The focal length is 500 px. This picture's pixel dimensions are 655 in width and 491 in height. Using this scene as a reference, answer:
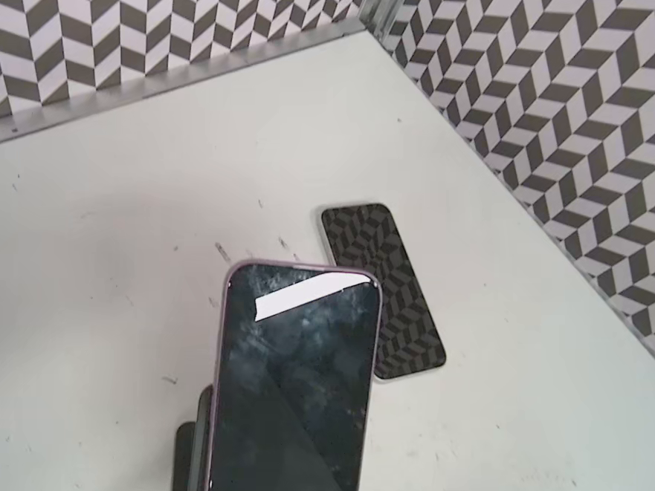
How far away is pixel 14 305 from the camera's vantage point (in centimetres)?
31.2

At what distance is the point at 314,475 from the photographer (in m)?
0.238

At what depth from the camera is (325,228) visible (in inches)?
17.38

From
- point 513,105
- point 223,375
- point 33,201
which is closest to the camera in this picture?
point 223,375

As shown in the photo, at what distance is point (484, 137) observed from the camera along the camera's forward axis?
0.609 m

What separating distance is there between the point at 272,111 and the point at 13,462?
1.172 feet

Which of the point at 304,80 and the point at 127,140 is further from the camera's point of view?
the point at 304,80

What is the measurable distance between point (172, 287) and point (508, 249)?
33.1cm

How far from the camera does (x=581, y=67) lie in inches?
20.21

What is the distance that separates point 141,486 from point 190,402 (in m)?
0.058

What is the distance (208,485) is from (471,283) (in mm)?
327

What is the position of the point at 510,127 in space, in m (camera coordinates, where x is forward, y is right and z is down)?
(0.584, 0.192, -0.120)

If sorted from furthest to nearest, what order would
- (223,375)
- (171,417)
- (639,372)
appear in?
(639,372) → (171,417) → (223,375)

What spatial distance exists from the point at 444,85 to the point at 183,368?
1.473ft

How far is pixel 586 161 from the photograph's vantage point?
1.777 ft

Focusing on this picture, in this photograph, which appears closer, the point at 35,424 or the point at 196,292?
the point at 35,424

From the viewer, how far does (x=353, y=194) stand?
48.1 centimetres

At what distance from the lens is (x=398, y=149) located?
53.3 centimetres

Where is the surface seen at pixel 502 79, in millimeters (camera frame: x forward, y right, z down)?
(571, 179, -165)

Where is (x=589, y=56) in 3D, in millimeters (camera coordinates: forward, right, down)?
(505, 233, -163)

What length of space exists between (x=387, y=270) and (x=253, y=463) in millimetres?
243

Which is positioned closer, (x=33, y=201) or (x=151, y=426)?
(x=151, y=426)

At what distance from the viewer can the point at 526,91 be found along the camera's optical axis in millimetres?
556
